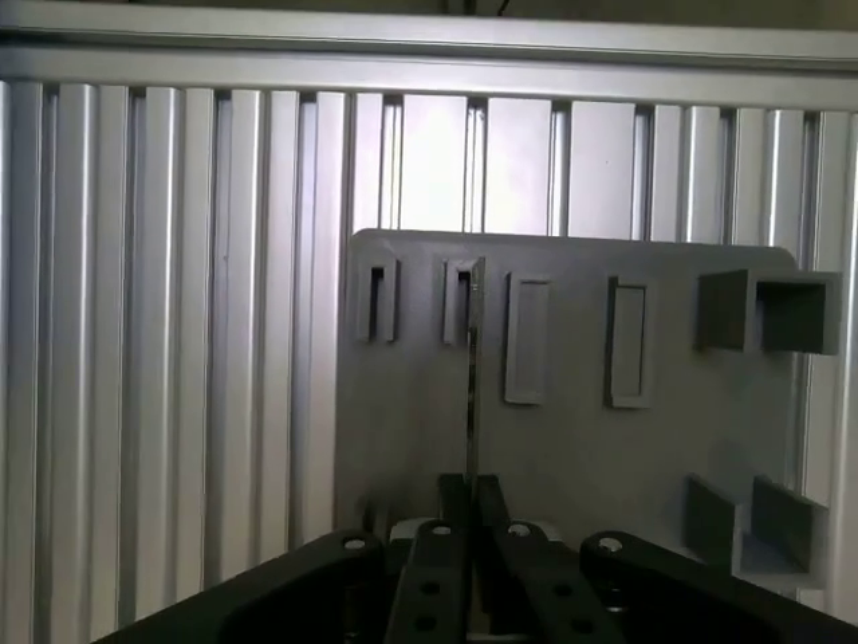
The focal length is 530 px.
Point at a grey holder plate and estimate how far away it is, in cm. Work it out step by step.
Position in the image: (618, 395)
Edges: (338, 379), (789, 402)
Apparent size = √((789 - 338)² + (402 - 379)²) = 452 px
True size ≈ 21.0 cm
Depth = focal length · true size / apparent size = 530 · 21.0 / 452 = 24.6 cm
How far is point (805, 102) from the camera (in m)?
0.248
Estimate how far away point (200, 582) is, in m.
0.245
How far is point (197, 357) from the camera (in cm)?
24.6
